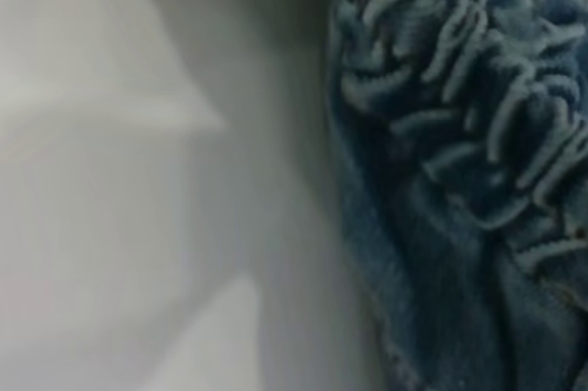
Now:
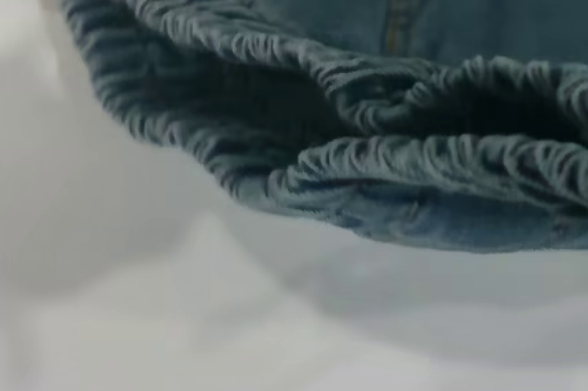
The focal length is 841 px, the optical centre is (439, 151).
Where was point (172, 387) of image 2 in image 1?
out of view
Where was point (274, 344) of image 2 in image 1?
out of view
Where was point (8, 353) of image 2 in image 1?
out of view
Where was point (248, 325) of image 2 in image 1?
out of view
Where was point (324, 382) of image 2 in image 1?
out of view
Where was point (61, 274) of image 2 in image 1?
out of view
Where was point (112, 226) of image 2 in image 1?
out of view
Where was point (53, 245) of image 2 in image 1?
out of view
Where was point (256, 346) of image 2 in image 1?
out of view
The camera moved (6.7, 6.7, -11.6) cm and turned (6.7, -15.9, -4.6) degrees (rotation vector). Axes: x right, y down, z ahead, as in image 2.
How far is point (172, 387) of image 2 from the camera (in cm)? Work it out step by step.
Same point in image 1: out of view, so can't triangulate
Depth by eye: about 31.3 cm
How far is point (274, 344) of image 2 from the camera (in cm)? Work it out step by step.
Same point in image 1: out of view, so can't triangulate
Depth by eye: about 33.1 cm
